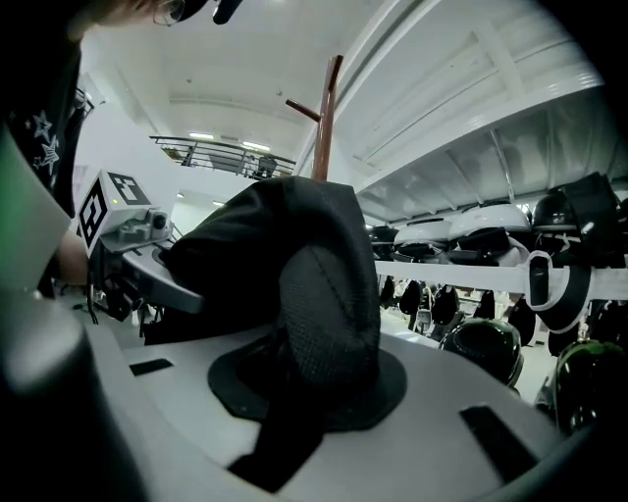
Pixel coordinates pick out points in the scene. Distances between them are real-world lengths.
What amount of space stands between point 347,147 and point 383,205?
78.3 cm

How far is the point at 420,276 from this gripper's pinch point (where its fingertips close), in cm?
42.4

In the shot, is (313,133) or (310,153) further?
(310,153)

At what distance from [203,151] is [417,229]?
4.952 meters

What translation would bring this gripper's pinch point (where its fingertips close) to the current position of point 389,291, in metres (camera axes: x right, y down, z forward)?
(0.648, 0.322, 1.059)

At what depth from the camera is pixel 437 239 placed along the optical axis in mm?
463

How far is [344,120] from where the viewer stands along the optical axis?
3.764ft

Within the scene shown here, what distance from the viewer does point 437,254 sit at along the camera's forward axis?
450mm

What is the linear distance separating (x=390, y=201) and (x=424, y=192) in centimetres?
23.4

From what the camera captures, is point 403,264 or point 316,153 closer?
point 316,153

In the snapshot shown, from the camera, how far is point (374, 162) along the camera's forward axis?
1921 mm

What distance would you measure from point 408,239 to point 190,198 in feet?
16.398

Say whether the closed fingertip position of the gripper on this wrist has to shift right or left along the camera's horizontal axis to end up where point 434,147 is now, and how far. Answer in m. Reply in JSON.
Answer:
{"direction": "right", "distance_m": 0.419}

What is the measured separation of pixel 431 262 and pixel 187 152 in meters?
5.273

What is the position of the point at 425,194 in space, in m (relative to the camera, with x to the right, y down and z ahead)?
(0.628, -0.302, 0.698)

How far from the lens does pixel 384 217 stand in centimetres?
119.0

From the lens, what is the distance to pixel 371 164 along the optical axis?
78.11 inches

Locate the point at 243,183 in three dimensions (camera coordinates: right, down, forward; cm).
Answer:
(-186.3, -170.5, 354.9)

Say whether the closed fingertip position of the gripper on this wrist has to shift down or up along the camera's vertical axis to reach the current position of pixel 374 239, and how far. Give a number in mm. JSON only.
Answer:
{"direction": "up", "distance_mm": 98}

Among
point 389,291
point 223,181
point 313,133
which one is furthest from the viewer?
point 223,181

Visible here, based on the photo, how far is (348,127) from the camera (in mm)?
1238

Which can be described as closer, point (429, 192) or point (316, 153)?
point (316, 153)

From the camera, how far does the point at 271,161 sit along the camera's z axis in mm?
3696

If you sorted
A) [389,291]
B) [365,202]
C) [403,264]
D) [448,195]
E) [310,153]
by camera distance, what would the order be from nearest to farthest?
[403,264], [448,195], [365,202], [389,291], [310,153]

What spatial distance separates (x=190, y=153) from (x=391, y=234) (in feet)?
16.222

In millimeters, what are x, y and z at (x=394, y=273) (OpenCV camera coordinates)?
(280, 87, 473)

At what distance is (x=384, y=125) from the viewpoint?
126.0cm
